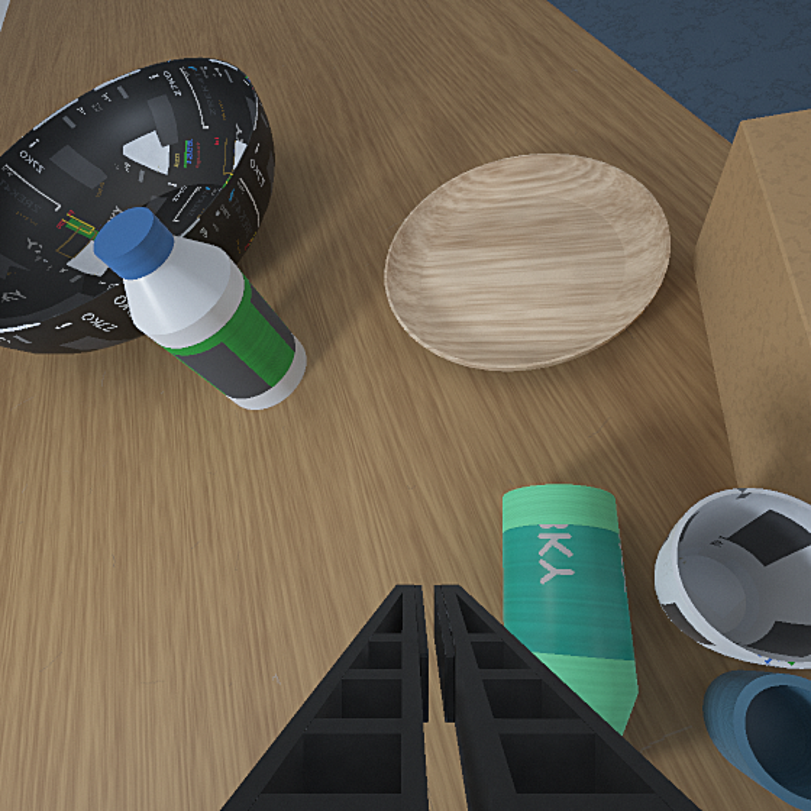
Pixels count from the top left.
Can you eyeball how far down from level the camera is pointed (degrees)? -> 59
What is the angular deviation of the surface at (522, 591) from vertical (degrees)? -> 49
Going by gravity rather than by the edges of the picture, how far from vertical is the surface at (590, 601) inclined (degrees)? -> 68
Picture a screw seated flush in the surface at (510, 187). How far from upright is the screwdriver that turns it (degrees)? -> 24
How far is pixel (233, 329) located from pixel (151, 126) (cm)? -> 30.5
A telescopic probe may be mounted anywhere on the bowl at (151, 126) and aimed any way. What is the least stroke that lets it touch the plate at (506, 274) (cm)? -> 9.0
